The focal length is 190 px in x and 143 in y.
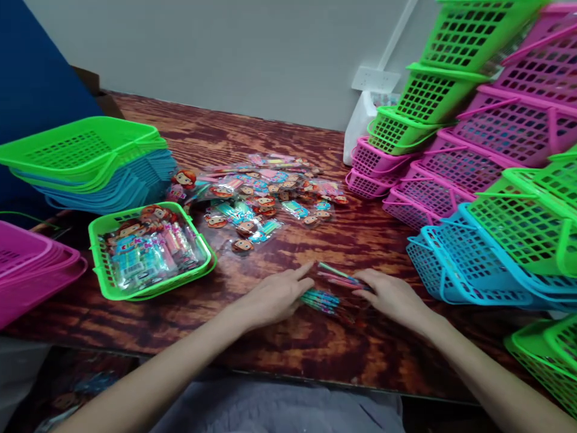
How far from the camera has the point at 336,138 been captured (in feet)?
3.124

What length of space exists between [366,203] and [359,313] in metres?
0.412

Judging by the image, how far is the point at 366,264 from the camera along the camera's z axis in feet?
1.444

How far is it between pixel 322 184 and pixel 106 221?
0.537 metres

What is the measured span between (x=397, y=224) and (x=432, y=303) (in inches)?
10.55

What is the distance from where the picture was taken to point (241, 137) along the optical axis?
0.822 metres

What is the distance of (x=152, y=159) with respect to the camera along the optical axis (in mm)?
388

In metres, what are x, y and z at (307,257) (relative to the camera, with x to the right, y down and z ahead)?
(0.046, 0.127, 0.432)

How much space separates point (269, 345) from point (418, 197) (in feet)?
1.780

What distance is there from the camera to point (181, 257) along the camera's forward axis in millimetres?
317

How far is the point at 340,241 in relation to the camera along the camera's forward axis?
47.7cm

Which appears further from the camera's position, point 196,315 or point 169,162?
point 169,162

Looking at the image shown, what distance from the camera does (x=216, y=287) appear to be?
1.205 ft

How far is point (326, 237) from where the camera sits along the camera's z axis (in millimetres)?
482

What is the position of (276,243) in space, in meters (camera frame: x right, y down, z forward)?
(-0.027, 0.084, 0.448)

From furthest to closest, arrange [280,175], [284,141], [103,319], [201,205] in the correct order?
[284,141], [280,175], [201,205], [103,319]

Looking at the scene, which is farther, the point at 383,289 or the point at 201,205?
the point at 201,205

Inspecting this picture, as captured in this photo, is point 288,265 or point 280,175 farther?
point 280,175

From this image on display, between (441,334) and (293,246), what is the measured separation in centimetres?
30.1

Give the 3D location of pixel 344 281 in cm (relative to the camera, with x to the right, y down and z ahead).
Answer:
(10.9, 16.6, 35.7)

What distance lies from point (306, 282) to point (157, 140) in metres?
0.458

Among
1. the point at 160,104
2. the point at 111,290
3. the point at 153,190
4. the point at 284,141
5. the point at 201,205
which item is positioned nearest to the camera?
the point at 111,290

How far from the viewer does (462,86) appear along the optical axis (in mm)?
310
